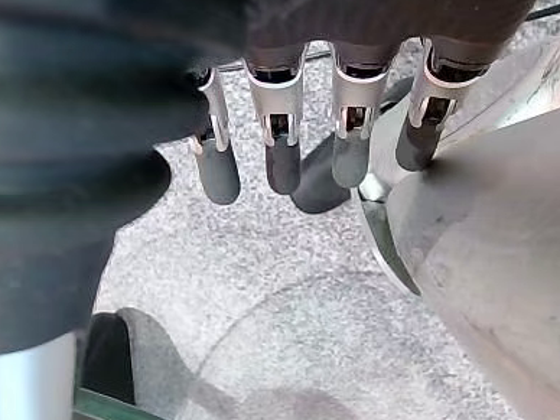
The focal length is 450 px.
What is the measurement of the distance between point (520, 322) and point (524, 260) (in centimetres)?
1.1

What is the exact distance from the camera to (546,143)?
0.096 m

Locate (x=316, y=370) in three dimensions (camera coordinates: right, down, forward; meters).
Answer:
(0.053, 0.230, 0.625)

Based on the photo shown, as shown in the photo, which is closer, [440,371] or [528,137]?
[528,137]

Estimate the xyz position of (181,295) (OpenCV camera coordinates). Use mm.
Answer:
(-136, 119, 630)

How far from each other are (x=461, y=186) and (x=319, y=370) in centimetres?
55.2

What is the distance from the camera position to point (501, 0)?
71 millimetres

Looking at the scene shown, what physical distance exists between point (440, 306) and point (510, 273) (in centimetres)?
3.3

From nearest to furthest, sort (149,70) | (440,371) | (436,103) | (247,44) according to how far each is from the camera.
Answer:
1. (149,70)
2. (247,44)
3. (436,103)
4. (440,371)

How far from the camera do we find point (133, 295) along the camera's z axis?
2.111ft

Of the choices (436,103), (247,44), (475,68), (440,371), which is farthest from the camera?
(440,371)

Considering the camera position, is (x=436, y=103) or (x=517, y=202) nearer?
(x=517, y=202)

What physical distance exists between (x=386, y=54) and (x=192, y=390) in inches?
26.31

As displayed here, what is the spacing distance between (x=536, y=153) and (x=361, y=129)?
2.10 inches

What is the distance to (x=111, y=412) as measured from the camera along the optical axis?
211mm

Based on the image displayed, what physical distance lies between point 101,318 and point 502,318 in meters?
0.630

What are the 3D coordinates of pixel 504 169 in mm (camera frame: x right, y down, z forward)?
(51, -9, 104)

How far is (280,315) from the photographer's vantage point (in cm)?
61.2

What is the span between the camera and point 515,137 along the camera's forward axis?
11.7 cm

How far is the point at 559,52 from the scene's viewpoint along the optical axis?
247 millimetres

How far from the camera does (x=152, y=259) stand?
0.623 meters

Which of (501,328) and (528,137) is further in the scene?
(528,137)

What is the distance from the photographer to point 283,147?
148 millimetres
